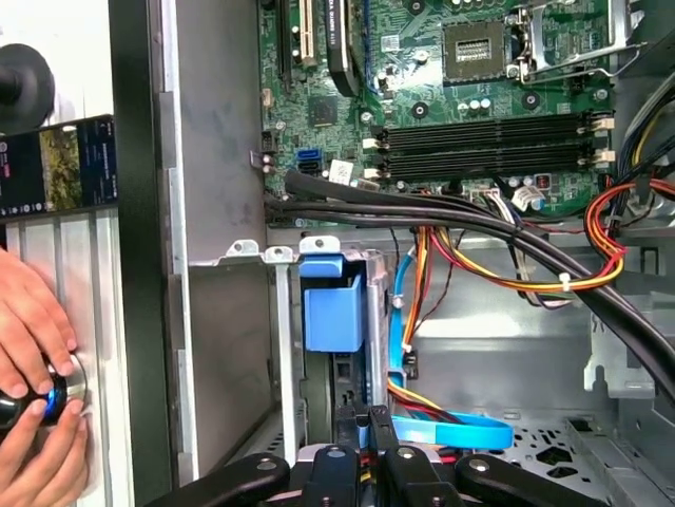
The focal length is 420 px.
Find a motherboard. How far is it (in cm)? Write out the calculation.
Position in the image: (390, 95)
Edges: (263, 108), (611, 108)
Apparent size = 611 − 263 = 348 px
Actual size ≈ 24.4 cm
Depth = focal length × actual size / apparent size = 420 × 24.4 / 348 = 29.4 cm
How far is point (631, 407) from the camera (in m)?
0.265
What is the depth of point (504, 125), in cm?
28.4
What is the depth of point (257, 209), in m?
0.318
